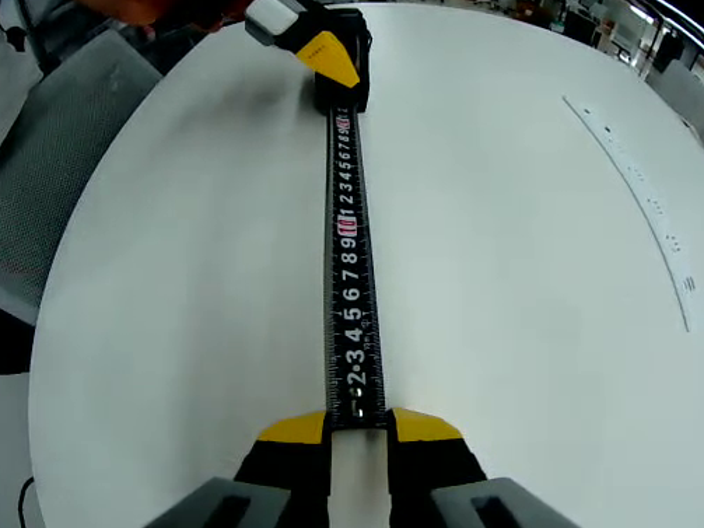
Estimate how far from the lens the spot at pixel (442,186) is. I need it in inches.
7.3in

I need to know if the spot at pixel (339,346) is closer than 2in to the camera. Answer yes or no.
No

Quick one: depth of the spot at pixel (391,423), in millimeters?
93mm

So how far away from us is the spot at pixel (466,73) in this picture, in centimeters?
27.0cm

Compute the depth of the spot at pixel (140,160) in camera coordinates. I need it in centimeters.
23.2cm

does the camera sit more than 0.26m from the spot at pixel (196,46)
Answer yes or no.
Yes

